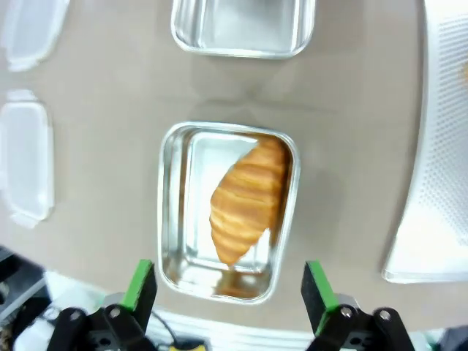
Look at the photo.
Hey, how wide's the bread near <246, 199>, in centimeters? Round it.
7
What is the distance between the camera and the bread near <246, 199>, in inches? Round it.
10
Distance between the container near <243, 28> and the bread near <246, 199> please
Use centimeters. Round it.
18
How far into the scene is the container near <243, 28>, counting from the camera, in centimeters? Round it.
24
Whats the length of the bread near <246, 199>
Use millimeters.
134
